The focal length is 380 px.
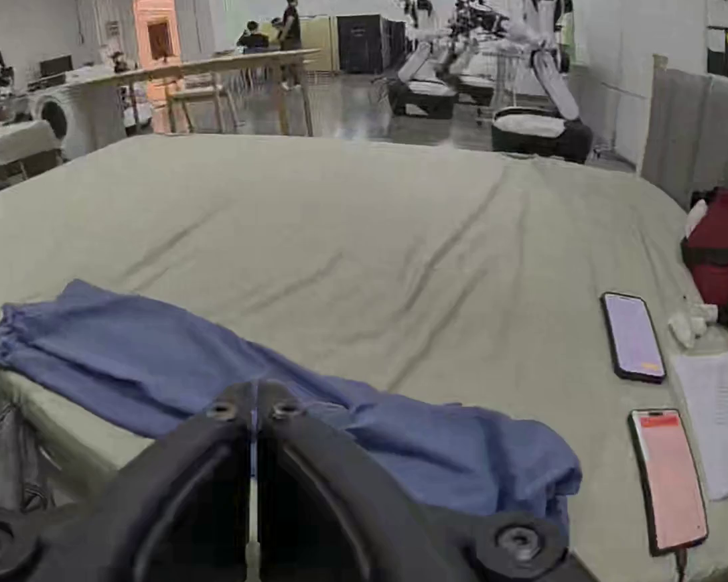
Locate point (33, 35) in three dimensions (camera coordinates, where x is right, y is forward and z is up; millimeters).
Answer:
(-5916, 3950, 4686)

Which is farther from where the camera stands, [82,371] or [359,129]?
[359,129]

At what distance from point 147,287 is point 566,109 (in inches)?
105.82

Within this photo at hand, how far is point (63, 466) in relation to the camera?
1.145ft

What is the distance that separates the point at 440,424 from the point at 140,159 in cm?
119.9

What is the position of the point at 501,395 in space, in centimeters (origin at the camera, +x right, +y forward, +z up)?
(14.9, 38.9, -11.2)

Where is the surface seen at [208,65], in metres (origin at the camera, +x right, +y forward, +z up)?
(-0.832, 1.758, 1.277)

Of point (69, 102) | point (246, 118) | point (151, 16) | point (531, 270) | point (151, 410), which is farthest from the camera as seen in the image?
point (151, 16)

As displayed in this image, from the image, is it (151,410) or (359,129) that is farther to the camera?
(359,129)

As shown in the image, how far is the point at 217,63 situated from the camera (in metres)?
1.751

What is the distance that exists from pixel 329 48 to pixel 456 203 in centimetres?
795.4

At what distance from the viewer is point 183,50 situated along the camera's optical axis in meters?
5.771

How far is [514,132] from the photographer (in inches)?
89.03

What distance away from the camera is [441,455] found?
0.309 m

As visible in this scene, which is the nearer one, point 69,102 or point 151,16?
point 69,102

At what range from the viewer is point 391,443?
1.036 ft

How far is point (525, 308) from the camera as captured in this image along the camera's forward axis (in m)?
0.504

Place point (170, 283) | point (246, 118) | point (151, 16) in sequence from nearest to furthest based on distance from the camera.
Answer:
1. point (170, 283)
2. point (246, 118)
3. point (151, 16)

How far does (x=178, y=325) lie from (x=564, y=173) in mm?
1053

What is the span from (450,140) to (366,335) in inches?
115.92

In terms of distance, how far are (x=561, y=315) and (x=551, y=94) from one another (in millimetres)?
2362

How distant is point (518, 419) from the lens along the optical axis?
0.363m

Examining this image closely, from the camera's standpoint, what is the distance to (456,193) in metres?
0.820
